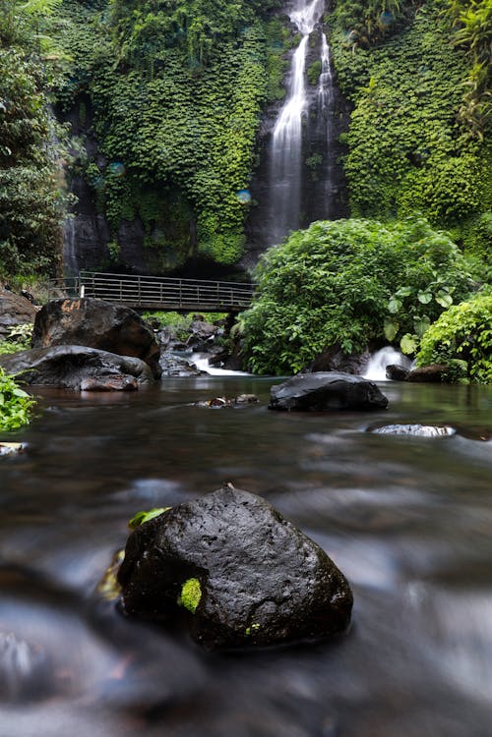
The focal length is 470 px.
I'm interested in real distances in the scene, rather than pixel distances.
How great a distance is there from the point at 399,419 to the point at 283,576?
3810mm

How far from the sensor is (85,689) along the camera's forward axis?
117 cm

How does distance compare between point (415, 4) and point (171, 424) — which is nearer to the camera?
point (171, 424)

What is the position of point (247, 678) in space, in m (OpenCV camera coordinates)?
(0.00, 0.80, 1.21)

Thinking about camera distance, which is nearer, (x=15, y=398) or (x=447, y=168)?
(x=15, y=398)

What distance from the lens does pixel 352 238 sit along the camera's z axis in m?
12.6

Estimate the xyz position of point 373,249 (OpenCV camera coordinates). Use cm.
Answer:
(336, -315, 1238)

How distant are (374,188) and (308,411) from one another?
21258 millimetres

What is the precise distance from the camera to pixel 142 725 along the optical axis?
1.06 metres

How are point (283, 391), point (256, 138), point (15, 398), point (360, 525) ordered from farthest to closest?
point (256, 138), point (283, 391), point (15, 398), point (360, 525)

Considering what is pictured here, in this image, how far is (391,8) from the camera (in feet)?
76.6

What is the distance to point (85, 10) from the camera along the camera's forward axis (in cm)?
2736

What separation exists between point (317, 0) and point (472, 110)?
13962 millimetres

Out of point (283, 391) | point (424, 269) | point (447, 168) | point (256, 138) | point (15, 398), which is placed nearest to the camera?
point (15, 398)

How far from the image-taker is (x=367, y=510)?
2219 mm

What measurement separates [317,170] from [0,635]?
2676 centimetres

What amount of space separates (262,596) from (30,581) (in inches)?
31.9

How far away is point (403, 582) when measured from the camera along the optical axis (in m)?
1.61

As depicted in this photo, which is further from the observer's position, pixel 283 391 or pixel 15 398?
pixel 283 391

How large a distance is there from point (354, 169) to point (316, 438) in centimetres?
2345

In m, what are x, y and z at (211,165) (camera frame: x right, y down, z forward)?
(-1.90, -11.06, 25.56)

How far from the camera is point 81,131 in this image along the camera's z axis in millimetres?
26328

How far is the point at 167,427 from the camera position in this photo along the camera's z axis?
14.7ft
